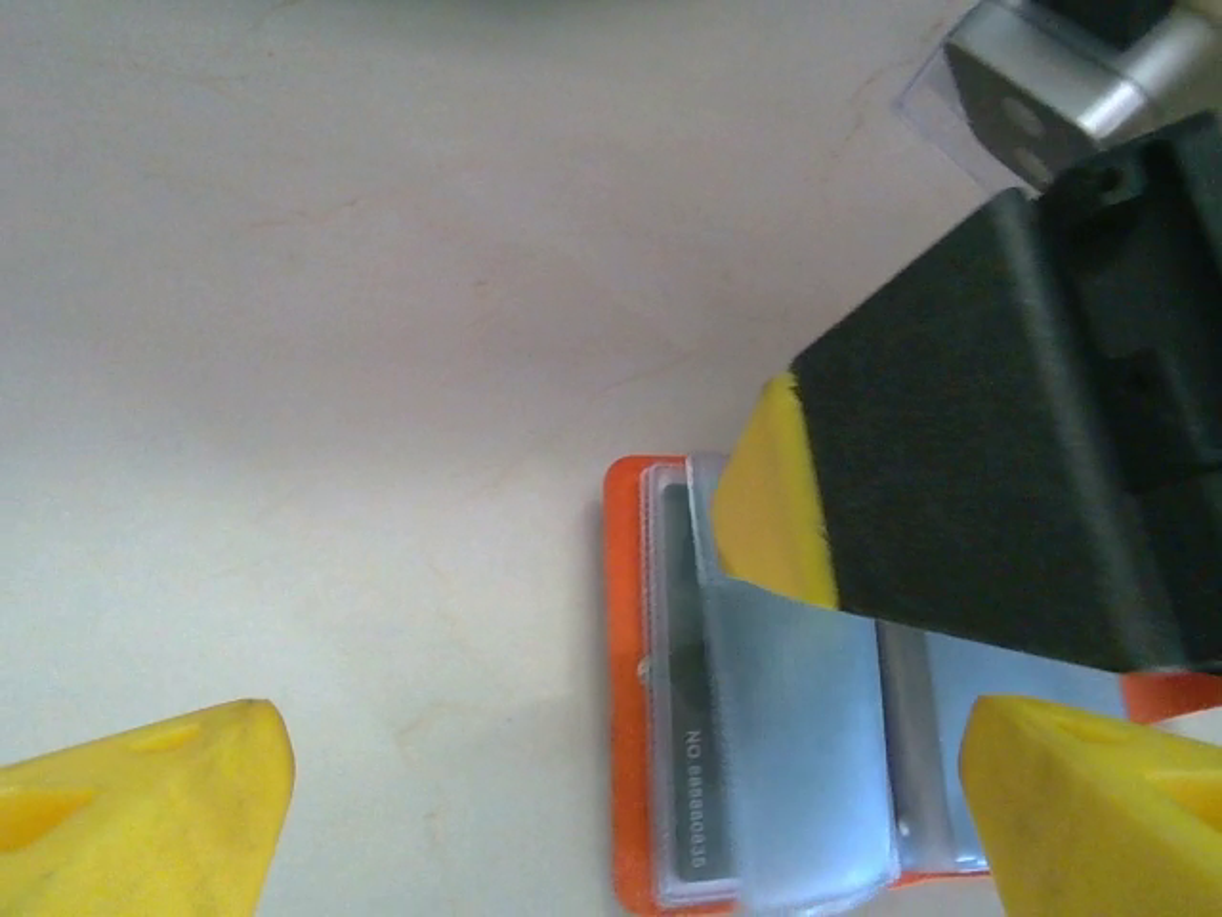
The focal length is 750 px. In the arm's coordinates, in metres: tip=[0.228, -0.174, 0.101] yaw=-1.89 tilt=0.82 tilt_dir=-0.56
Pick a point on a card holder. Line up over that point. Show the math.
Card holder: at (636, 765)
Where the gripper would land: (535, 732)
Offset right in the image ≈ 0.022 m
Offset up in the image ≈ -0.007 m
Image right, in the arm's axes = (cos(yaw), sin(yaw)) = (cos(-1.89), sin(-1.89)) = (-0.314, -0.949)
Image up, in the arm's axes = (-sin(yaw), cos(yaw)) = (0.949, -0.314)
Move = offset right * image right + offset up * image up = 0.022 * (-0.314, -0.949) + (-0.007) * (0.949, -0.314) = (-0.014, -0.019) m
Goal = tip + move = (0.228, -0.174) + (-0.014, -0.019) = (0.214, -0.193) m
Distance to move = sqrt((-0.014)^2 + (-0.019)^2) = 0.024 m
Already lined up (within 0.02 m)? 0.024 >= 0.02, so no
